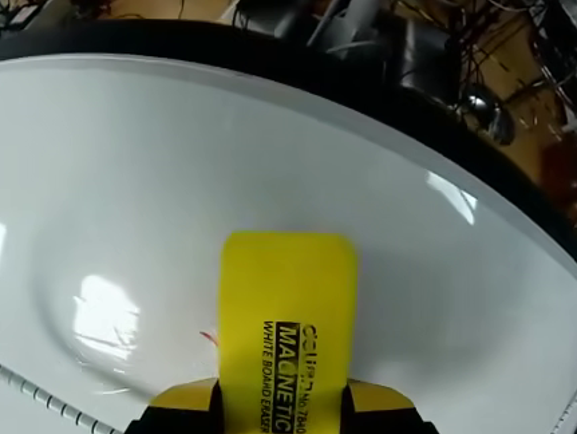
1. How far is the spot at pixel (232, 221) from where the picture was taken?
14.3 cm
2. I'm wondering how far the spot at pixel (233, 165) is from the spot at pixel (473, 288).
16.6 cm
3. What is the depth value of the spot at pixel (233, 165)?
14.9 cm
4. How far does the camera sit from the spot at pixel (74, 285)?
12.7 cm
